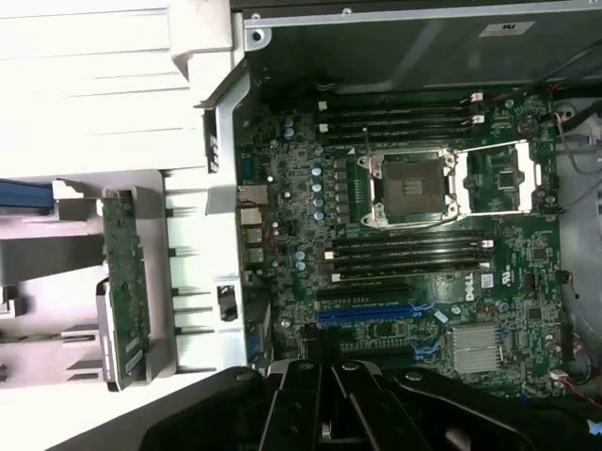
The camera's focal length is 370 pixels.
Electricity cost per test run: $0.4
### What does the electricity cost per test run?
The electricity costs $0.4 per test run.

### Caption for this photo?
A black gripper hovers over an open computer case with its circuit board exposed.

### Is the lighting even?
No, the left side is very bright while the inside of the case is much darker.

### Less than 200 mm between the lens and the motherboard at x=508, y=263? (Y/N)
N.

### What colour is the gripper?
Black

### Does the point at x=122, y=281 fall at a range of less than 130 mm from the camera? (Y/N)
N.

